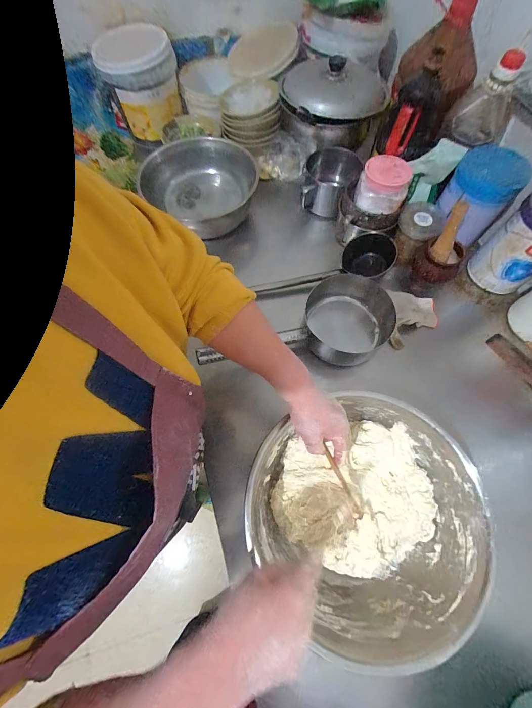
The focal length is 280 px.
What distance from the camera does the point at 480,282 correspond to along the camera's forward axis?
667 millimetres

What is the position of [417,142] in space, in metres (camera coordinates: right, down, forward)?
(0.362, -0.504, 0.670)

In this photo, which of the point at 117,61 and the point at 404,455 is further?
the point at 117,61

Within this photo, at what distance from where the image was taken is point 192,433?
0.322 meters

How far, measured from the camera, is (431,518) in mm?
445

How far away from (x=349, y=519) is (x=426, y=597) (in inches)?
5.50

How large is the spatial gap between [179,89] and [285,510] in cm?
122.5

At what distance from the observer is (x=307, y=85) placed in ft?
2.560

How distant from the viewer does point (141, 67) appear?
0.804 meters

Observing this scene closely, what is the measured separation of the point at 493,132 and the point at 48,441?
3.148ft

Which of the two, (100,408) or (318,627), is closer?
(100,408)

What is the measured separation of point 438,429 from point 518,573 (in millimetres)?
337

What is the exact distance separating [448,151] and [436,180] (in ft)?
0.168

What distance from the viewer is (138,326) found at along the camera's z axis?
25.1 cm

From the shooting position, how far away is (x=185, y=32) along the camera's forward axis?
3.323ft

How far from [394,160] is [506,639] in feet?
3.001

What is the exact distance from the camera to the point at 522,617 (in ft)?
1.548

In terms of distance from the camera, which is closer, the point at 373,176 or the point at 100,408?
the point at 100,408

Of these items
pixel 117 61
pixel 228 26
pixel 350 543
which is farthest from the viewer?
pixel 228 26

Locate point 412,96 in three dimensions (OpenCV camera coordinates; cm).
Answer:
(34.5, -60.9, 66.3)

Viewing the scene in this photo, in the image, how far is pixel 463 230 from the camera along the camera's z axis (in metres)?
0.647

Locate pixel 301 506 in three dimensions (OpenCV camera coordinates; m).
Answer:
(0.057, 0.248, 0.455)

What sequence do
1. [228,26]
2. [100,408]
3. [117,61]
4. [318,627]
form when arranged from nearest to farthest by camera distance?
[100,408] < [318,627] < [117,61] < [228,26]
